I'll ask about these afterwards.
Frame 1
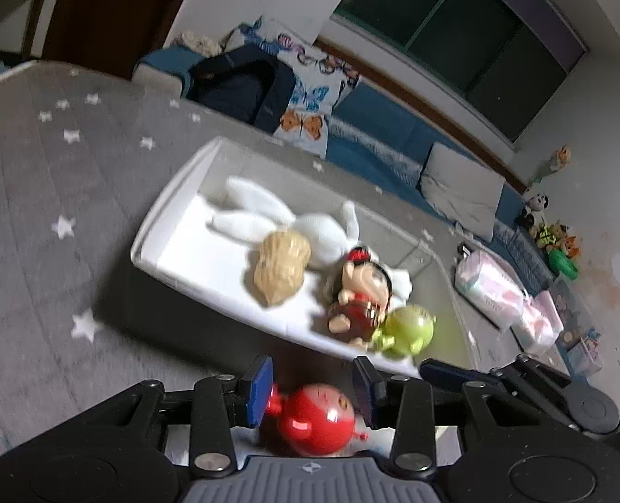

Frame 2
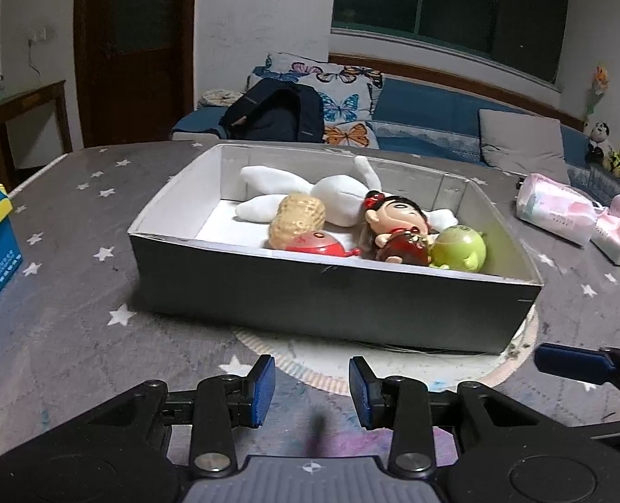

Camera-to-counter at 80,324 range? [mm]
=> Along the camera's viewing axis, the counter at 80,324 is 220 millimeters out.
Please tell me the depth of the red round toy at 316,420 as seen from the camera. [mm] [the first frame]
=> The red round toy at 316,420 appears at a camera distance of 183 millimeters.
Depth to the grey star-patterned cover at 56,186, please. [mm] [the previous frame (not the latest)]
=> The grey star-patterned cover at 56,186 lies at roughly 256 millimeters from the camera.
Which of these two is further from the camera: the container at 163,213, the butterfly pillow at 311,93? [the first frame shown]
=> As for the container at 163,213 and the butterfly pillow at 311,93, the farther away is the butterfly pillow.
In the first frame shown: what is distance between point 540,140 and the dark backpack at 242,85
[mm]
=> The direct distance between point 540,140 and the dark backpack at 242,85 works out to 2580 millimeters.
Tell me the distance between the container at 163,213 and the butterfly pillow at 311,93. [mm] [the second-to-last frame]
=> The container at 163,213 and the butterfly pillow at 311,93 sit about 1457 millimeters from each other.
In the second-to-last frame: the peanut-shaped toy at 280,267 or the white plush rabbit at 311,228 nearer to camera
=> When the peanut-shaped toy at 280,267 and the white plush rabbit at 311,228 are compared by distance to the camera, the closer is the peanut-shaped toy.
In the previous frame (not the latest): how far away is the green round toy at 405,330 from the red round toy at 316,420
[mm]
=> The distance from the red round toy at 316,420 to the green round toy at 405,330 is 146 millimeters.
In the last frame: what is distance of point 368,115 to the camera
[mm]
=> Point 368,115 lies at roughly 1578 millimeters from the camera.
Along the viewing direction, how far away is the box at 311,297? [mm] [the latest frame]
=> The camera depth at the box at 311,297 is 207 millimeters.
